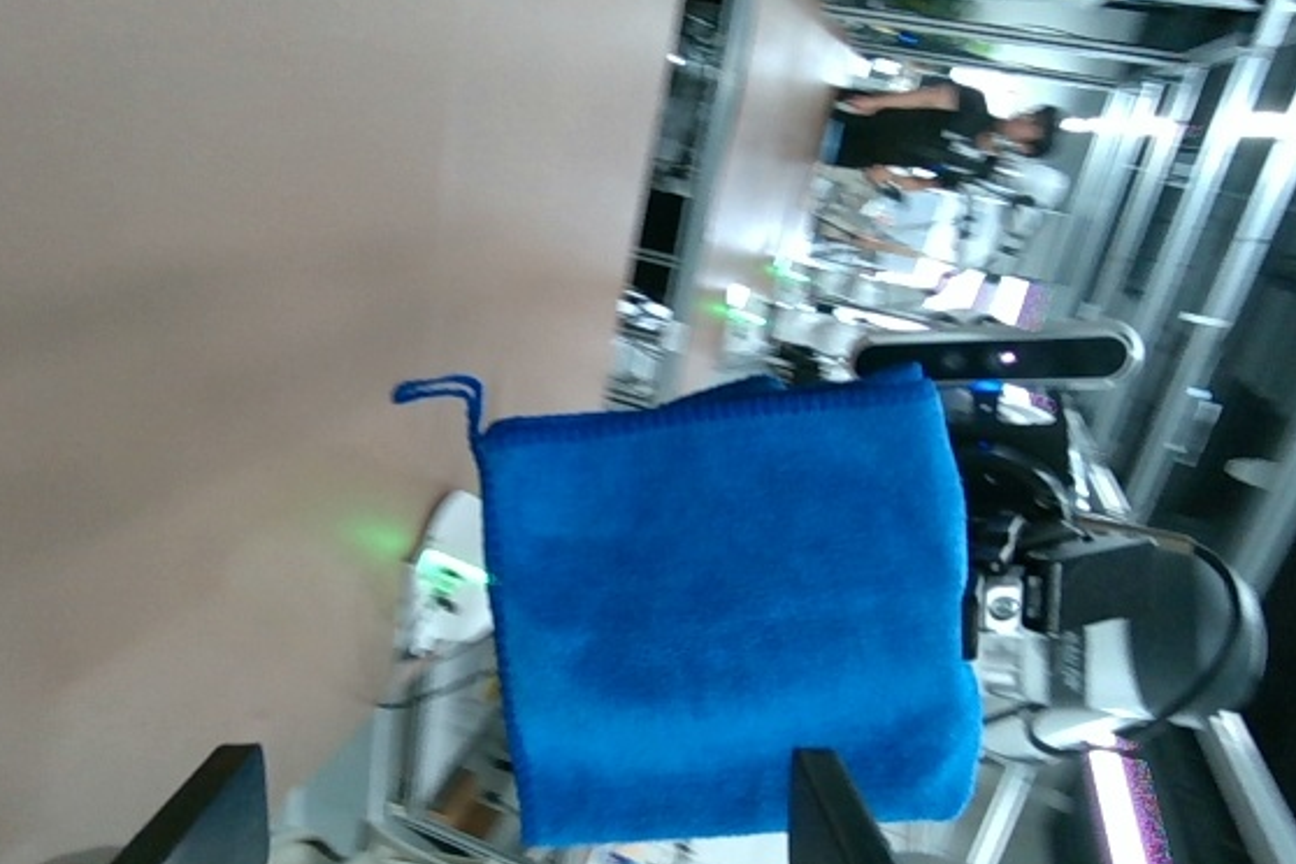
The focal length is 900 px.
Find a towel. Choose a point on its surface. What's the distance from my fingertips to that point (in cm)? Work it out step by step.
Where the fingertips would meet: pixel (529, 803), depth ≈ 16.4 cm
Towel: pixel (725, 567), depth ≈ 22.4 cm
Forward = object depth - fingertip depth = 22.4 - 16.4 = 6.0 cm
Right of the fingertips ≈ 4.5 cm
Down from the fingertips ≈ -3.6 cm
Distance = √(forward² + right² + down²) = √(6.0² + 4.5² + (-3.6)²) = 8.3 cm
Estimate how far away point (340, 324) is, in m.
0.840
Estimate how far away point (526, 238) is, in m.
1.186
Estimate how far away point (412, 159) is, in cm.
87.6
